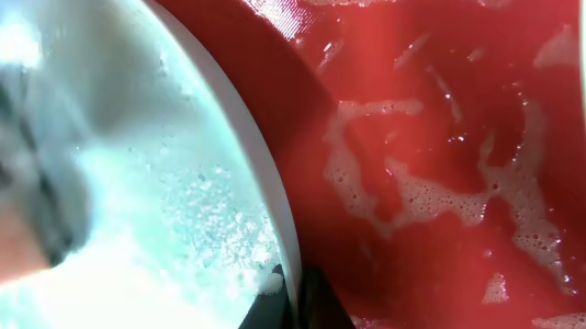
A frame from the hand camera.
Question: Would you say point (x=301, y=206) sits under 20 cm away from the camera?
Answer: Yes

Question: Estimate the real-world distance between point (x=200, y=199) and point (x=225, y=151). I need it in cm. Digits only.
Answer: 2.0

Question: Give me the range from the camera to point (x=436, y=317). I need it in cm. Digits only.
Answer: 8.3

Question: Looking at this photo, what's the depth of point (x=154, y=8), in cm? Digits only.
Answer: 9.4

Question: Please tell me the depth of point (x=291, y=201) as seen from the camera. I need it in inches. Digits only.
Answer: 3.7

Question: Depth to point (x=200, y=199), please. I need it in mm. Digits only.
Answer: 106

